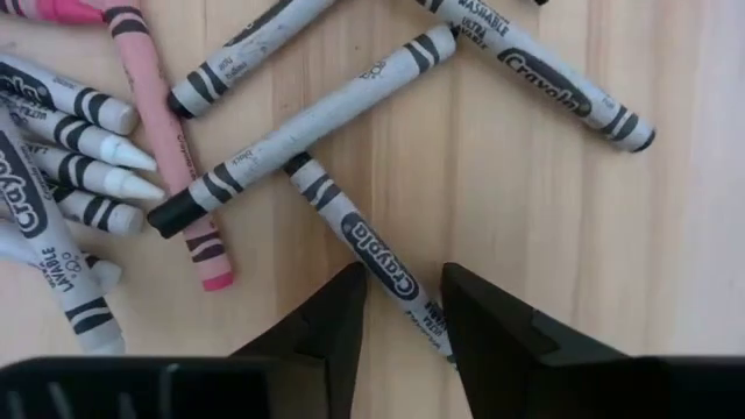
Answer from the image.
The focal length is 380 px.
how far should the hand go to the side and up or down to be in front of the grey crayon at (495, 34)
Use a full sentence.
Aiming the tool tip at the grey crayon at (495, 34) without moving forward requires 0.019 meters right and 0.064 meters up.

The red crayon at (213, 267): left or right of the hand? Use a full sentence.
To grasp the red crayon at (213, 267), the jaws have to slide left.

